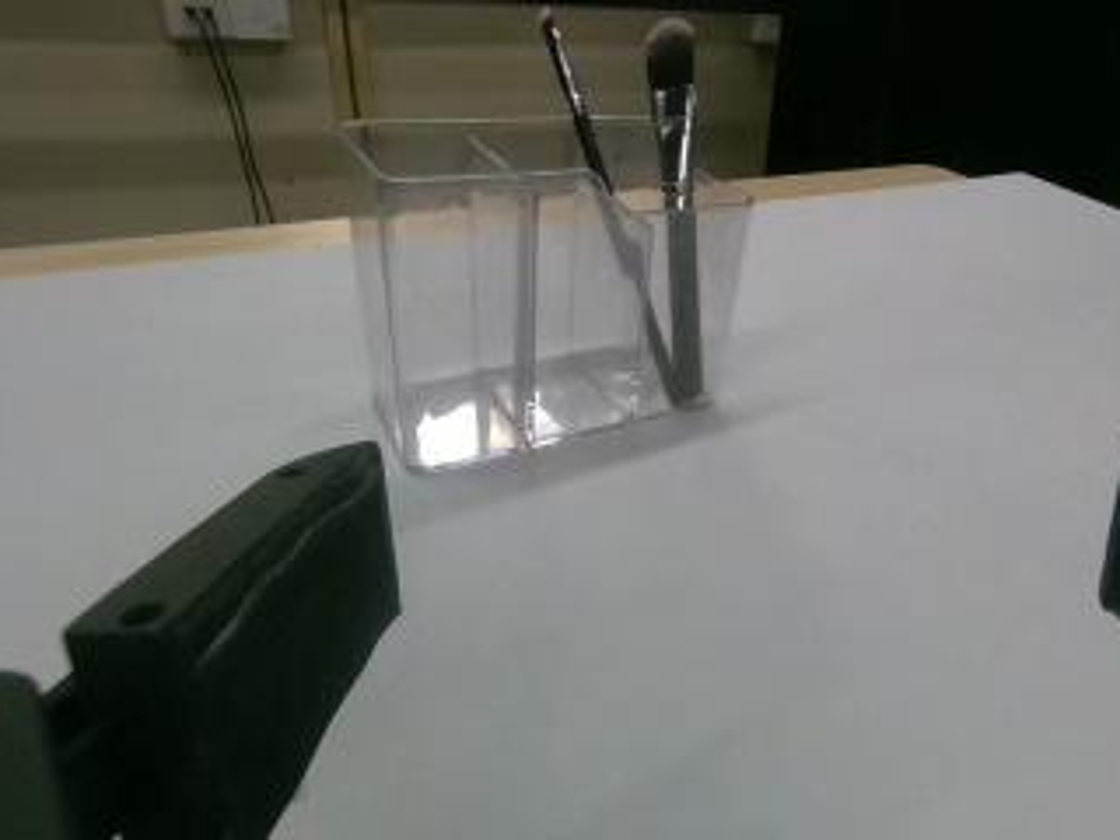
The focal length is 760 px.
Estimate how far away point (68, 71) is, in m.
1.101
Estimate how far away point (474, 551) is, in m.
0.231
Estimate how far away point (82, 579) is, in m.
0.205
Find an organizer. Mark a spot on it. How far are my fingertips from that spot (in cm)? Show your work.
Where the fingertips would meet: pixel (738, 470), depth ≈ 11.4 cm
Organizer: pixel (544, 288), depth ≈ 24.0 cm
Ahead = object depth - fingertip depth = 24.0 - 11.4 = 12.6 cm
Right of the fingertips ≈ -5.0 cm
Down from the fingertips ≈ -4.9 cm
Distance = √(ahead² + right² + down²) = √(12.6² + (-5.0)² + (-4.9)²) = 14.4 cm
